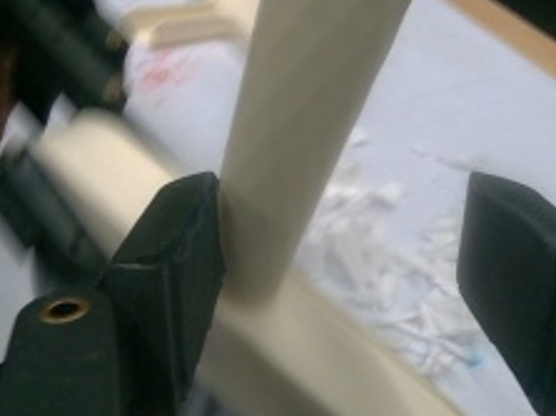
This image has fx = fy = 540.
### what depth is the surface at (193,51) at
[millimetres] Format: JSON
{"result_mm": 417}

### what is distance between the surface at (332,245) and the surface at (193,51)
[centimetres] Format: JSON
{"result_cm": 20.5}

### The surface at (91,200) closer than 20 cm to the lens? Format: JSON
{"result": true}

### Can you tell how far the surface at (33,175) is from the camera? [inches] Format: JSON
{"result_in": 5.9}

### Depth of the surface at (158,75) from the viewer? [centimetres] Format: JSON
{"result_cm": 39.1}

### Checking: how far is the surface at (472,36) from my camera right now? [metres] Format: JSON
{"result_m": 0.488}

